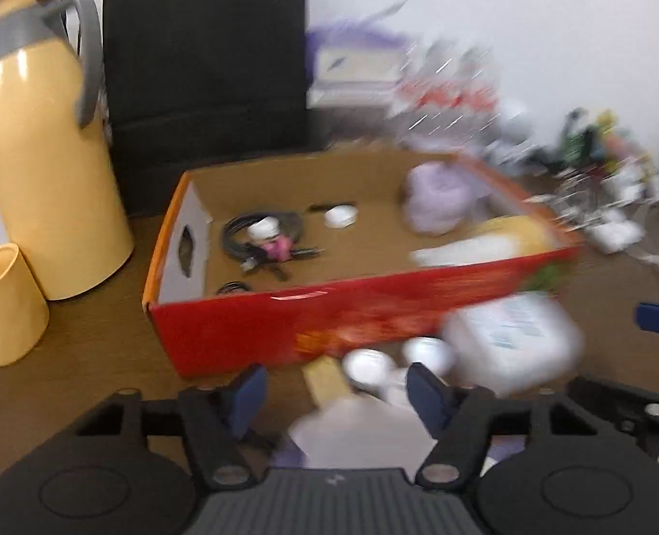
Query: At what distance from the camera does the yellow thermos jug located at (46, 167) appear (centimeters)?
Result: approx. 23.0 cm
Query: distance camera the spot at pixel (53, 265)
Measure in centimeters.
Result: approx. 26.9 cm
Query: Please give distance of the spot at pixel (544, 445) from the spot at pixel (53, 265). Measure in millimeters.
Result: approx. 375 mm
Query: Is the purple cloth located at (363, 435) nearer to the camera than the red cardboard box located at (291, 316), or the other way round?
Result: the purple cloth
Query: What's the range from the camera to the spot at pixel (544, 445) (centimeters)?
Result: approx. 5.9 cm
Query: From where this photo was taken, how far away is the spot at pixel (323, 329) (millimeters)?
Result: approx. 226 mm
